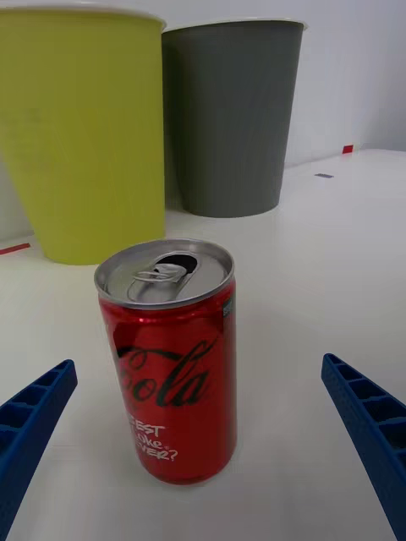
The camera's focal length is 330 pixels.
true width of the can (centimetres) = 4.7
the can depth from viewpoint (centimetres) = 10.8
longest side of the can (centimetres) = 10.9
